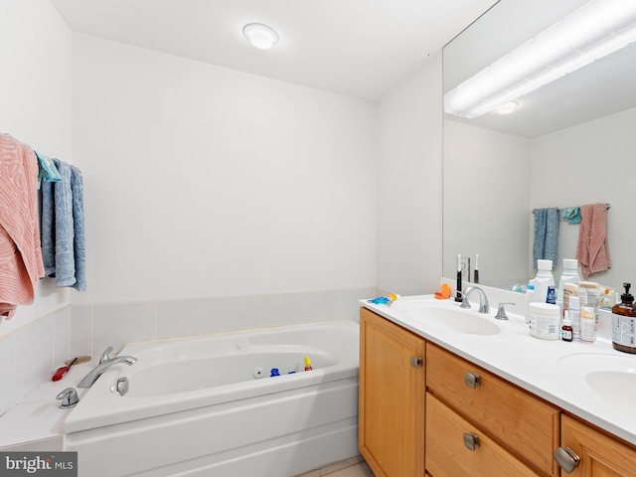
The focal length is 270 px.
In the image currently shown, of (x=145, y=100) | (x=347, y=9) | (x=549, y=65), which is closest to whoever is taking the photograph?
(x=549, y=65)

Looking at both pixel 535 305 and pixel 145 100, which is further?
pixel 145 100

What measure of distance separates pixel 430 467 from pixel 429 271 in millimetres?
1059

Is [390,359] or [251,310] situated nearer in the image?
[390,359]

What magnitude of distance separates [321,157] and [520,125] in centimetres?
129

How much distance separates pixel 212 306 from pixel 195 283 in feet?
0.64

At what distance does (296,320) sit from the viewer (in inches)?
83.6

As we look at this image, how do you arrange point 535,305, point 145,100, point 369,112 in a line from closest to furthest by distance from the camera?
point 535,305
point 145,100
point 369,112

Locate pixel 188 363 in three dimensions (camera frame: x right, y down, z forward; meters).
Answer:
(-0.83, 0.80, 1.74)

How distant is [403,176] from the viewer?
2.00 metres

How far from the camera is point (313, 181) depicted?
7.05 feet

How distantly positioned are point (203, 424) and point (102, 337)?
0.96 metres

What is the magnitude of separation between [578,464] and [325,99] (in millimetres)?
2308

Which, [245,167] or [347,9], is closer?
[347,9]

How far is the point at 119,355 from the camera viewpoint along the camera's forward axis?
5.21ft

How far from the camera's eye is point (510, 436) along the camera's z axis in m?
0.68

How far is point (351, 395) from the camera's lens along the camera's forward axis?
1.49 metres

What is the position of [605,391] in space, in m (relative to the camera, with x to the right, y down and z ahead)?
(0.74, 0.39, 0.70)

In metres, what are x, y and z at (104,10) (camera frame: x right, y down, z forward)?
(-1.12, -1.19, 1.43)

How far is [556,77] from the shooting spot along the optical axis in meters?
1.12

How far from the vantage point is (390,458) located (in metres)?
1.15

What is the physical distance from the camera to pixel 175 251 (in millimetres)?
1807

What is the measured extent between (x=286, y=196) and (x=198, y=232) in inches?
26.5
